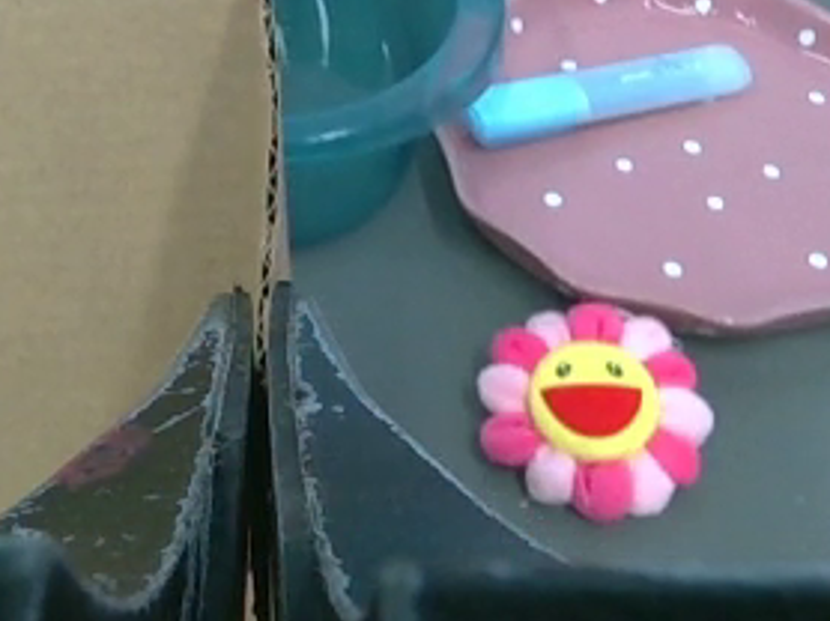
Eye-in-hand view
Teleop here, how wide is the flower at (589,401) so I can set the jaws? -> Maybe 2.7 in.
